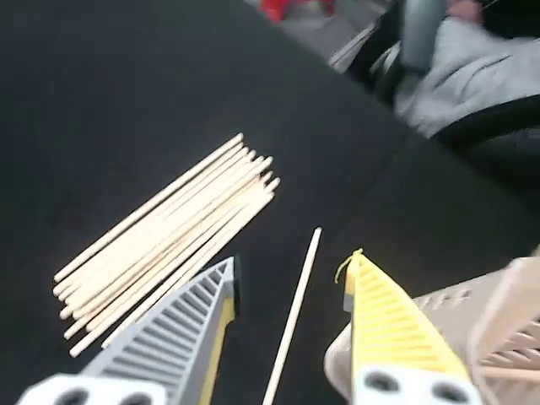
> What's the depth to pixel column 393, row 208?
359 mm.
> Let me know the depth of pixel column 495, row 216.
Roughly 382 mm.
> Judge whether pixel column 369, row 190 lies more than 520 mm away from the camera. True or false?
False
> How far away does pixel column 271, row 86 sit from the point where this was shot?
It's 382 mm away.
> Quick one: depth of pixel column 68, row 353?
Estimated at 259 mm.
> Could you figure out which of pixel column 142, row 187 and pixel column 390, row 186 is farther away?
Pixel column 390, row 186 sits farther back.
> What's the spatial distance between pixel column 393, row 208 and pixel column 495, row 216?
111 mm or so.
